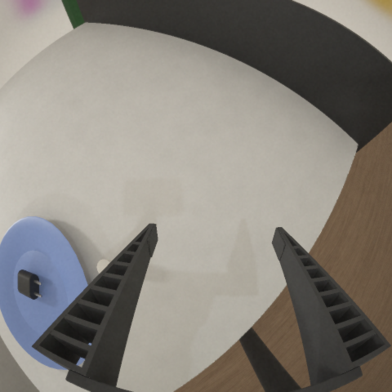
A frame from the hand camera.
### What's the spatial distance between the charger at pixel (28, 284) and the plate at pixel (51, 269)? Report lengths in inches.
~1.9 inches

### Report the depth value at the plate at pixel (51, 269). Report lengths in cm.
~20.2 centimetres

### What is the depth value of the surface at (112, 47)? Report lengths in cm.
~37.7 centimetres

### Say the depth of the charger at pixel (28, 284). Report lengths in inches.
~6.8 inches

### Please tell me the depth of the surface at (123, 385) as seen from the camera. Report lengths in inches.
~6.0 inches

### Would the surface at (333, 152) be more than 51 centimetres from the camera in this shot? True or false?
false

